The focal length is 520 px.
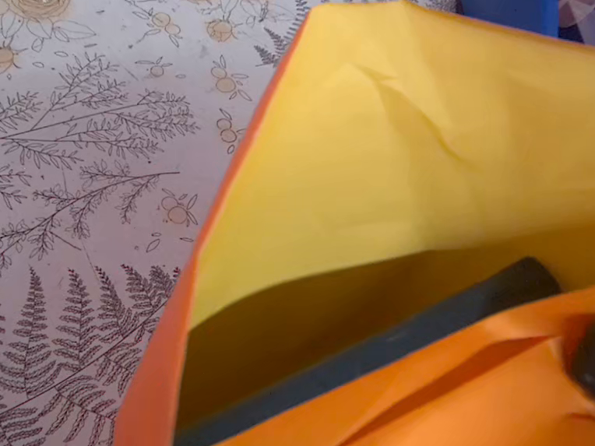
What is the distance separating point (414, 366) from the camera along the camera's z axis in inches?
5.05

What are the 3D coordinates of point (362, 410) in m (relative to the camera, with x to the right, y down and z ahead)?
(0.013, 0.040, 0.124)

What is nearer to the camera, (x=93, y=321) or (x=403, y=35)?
(x=403, y=35)

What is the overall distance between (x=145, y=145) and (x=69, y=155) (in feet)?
0.131

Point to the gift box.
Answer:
[353, 360]

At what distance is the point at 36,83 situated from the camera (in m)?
0.262

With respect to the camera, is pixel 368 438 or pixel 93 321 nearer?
pixel 368 438

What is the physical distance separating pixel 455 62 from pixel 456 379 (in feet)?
0.234

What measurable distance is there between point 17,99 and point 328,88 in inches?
8.07

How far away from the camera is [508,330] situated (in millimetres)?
134

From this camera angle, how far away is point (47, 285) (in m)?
0.219

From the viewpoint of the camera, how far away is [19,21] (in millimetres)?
276

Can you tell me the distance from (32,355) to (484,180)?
0.180 m

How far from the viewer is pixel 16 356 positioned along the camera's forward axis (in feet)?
0.660

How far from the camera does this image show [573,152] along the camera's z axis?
0.477 ft

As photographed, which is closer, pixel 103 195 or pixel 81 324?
pixel 81 324

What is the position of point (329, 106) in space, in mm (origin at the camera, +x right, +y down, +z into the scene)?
(6, -25, 125)

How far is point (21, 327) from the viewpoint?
0.679ft
